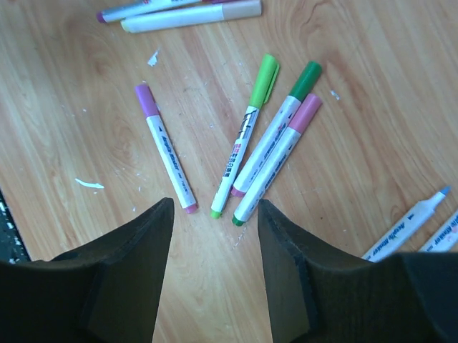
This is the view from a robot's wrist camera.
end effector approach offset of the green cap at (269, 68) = 12.0 centimetres.
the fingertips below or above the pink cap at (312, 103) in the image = Below.
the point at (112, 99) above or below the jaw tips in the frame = Above.
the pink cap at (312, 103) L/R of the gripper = Right.
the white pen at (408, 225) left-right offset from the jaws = 14.1 centimetres right.
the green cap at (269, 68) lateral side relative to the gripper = Right.
